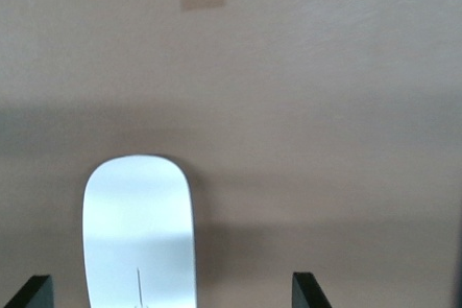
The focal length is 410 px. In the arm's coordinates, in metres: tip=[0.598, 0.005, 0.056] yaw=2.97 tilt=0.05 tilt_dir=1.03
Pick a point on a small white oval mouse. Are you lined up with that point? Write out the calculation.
Small white oval mouse: at (138, 207)
Where the gripper would land: (182, 234)
Error right in the image ≈ -0.023 m
Error up in the image ≈ 0.015 m
Image right, in the arm's axes = (cos(yaw), sin(yaw)) = (cos(2.97), sin(2.97)) = (-0.985, 0.171)
Image up, in the arm's axes = (-sin(yaw), cos(yaw)) = (-0.171, -0.985)
Move = error right * image right + error up * image up = -0.023 * (-0.985, 0.171) + 0.015 * (-0.171, -0.985) = (0.020, -0.019) m
Target = tip + move = (0.598, 0.005) + (0.020, -0.019) = (0.618, -0.014) m
Distance to move = sqrt(0.020^2 + (-0.019)^2) = 0.028 m
Lined up (within 0.02 m)? 0.028 >= 0.02, so no
